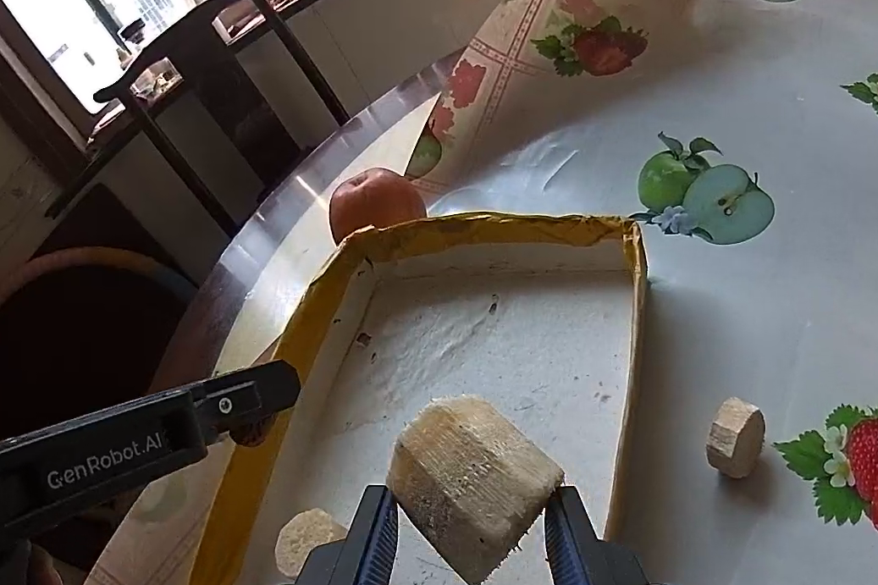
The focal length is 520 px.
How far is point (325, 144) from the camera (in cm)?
63.1
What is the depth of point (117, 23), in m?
0.817
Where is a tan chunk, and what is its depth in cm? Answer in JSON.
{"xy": [738, 427], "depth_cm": 18.8}
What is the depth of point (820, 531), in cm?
17.5
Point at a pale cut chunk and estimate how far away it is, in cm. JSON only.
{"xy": [470, 480], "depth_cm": 11.5}
